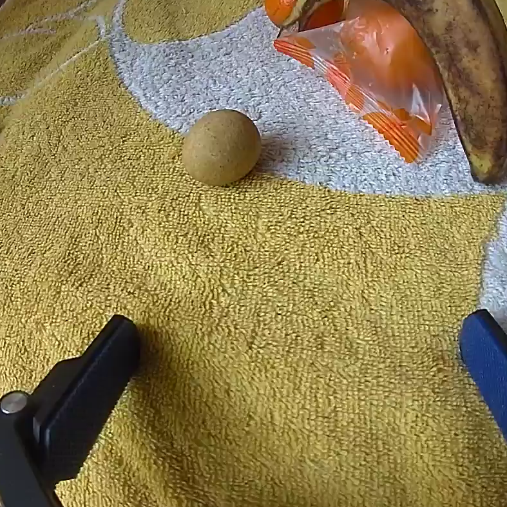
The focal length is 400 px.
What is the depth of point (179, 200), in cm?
14.0
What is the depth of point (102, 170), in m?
0.150
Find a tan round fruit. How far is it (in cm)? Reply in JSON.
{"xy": [223, 143], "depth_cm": 13.1}
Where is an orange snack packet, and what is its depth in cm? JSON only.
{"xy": [373, 57], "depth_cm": 13.9}
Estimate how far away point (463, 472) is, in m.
0.082
